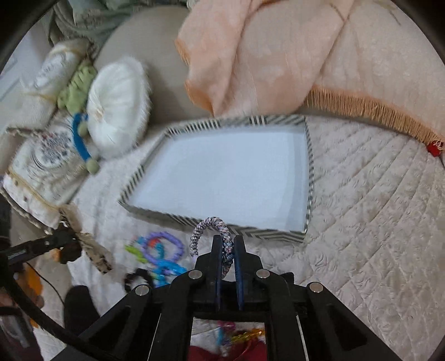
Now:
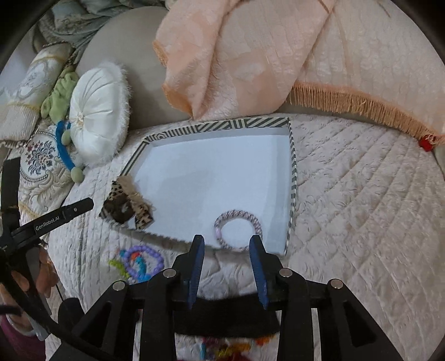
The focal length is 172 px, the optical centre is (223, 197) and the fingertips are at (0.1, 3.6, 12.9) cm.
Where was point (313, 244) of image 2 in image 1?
[329, 234]
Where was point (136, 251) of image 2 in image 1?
[155, 237]
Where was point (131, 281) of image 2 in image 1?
[150, 268]
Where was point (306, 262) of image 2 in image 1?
[322, 250]
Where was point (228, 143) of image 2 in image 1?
[248, 138]
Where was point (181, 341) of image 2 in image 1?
[198, 327]
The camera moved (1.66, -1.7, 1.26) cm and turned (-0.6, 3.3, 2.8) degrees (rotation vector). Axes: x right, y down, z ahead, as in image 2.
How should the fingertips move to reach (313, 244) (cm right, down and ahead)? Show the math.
Match in image 1: (329, 234)
Lens distortion: significant, but it mostly cancels in the depth
Corrected for the turn = (329, 234) rotated by (0.6, -3.3, -2.8) degrees = (317, 226)
Parallax in y = 226 - 244 = -18 px
Pixels from centre = 226 - 197 = 29 px
Depth = (focal length · move down - pixels from centre · move ahead) / parallax = (172 · (-1.7) - 29 · 1.26) / (-18) = (-292.4 - 36.54) / (-18) = -328.94 / (-18) = 18.3 cm
Right of the camera ≈ 11.0 cm
Down from the camera ≈ 5.7 cm
From the fingertips = (right, down, depth) - fingertips = (11.0, 5.7, 18.3) - (0.1, 3.6, 12.9) = (10.9, 2.1, 5.4) cm
Would closing now pinch that exact spot? no
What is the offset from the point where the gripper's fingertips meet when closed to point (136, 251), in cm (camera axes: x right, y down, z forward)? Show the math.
Match in image 1: (155, 237)
Lens distortion: too large to triangulate
Depth by eye ≈ 23.2 cm
Right of the camera ≈ -13.5 cm
Down from the camera ≈ 8.4 cm
From the fingertips = (right, down, depth) - fingertips = (-13.5, 8.4, 23.2) - (0.1, 3.6, 12.9) = (-13.6, 4.8, 10.3) cm
Would closing now pinch that exact spot? no
